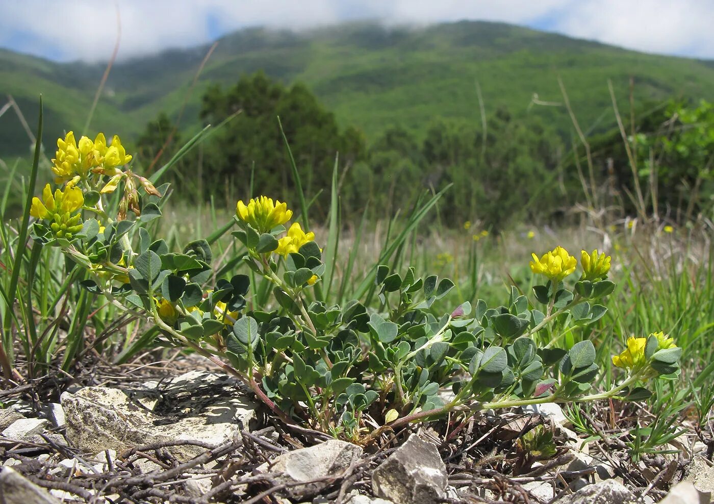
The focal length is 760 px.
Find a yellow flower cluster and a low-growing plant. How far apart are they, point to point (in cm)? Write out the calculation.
Yellow flower cluster: at (568, 264), depth ≈ 33.4 cm
Low-growing plant: at (335, 337), depth ≈ 33.1 cm
Gap across the image ≈ 10.6 cm
Depth gap = 33.4 - 33.1 = 0.3 cm
Distance = √(gap across the image² + depth gap²) = √(10.6² + 0.3²) = 10.6 cm
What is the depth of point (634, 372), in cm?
31.8
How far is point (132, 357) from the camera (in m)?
0.424
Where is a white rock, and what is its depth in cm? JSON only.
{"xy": [159, 414], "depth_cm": 34.1}
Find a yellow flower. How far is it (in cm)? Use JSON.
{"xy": [60, 210], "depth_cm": 29.3}
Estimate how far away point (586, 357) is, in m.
0.310
